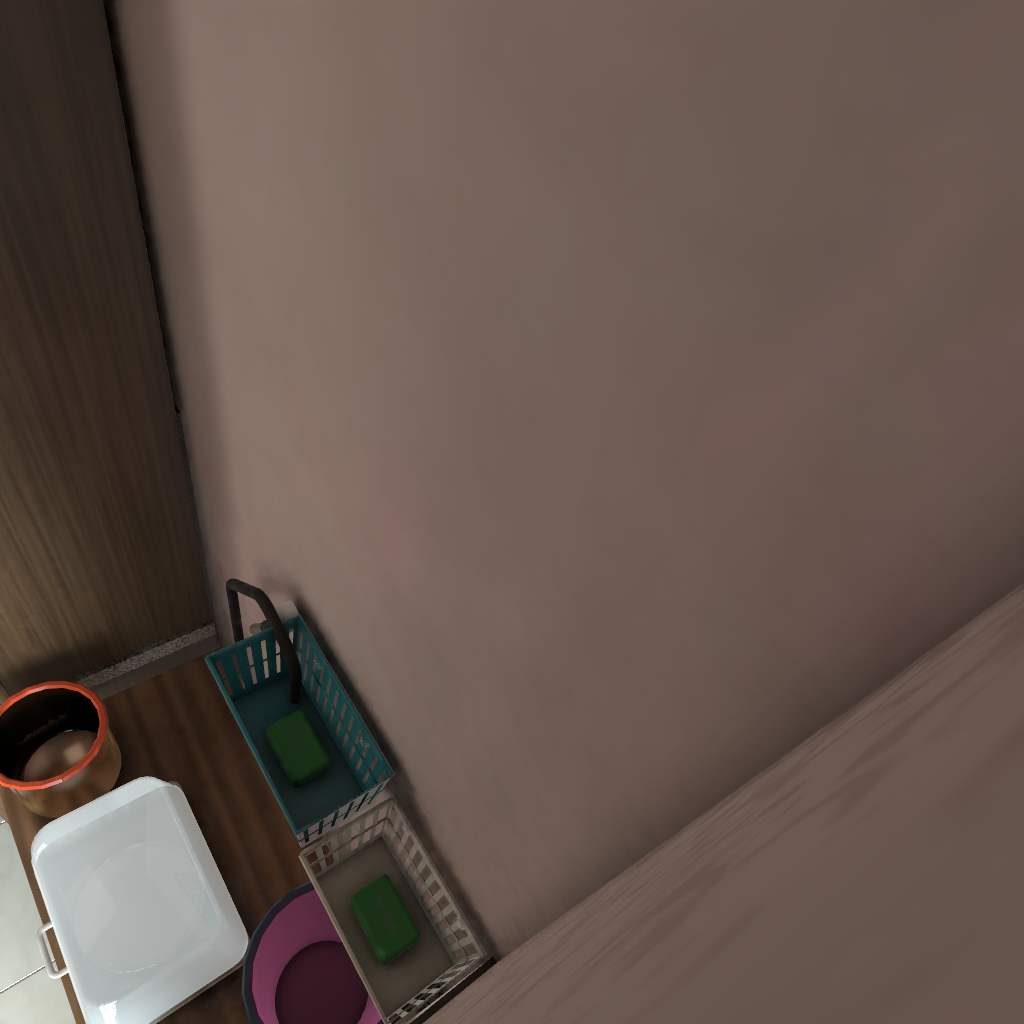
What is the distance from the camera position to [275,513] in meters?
0.930

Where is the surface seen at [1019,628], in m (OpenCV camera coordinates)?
(0.092, 0.021, 0.135)

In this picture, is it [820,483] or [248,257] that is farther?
[248,257]

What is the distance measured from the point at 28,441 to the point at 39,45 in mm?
528

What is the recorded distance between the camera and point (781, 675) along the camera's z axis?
0.329 m

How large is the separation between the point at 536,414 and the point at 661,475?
0.092 metres

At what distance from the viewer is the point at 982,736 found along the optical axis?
0.251 ft

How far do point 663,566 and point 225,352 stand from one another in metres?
0.669

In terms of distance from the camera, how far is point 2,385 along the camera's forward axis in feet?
3.160

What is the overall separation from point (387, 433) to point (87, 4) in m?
0.561

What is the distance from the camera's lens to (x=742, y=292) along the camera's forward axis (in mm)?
276

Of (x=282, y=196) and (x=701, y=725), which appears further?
(x=282, y=196)

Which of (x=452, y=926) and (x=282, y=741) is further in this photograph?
(x=282, y=741)

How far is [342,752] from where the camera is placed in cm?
98.8

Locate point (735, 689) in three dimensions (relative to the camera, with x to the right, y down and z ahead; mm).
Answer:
(107, 85, 356)

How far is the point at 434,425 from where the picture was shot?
50.8 cm

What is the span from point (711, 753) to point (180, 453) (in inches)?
43.09

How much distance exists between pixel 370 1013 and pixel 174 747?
25.66 inches

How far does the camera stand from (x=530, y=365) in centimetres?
39.6

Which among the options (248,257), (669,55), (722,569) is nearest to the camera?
(669,55)

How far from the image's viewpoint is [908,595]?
0.869 feet

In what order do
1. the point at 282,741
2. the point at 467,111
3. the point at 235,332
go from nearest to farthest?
1. the point at 467,111
2. the point at 235,332
3. the point at 282,741

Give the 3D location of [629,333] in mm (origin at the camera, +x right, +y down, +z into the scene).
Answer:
(52, -79, 330)
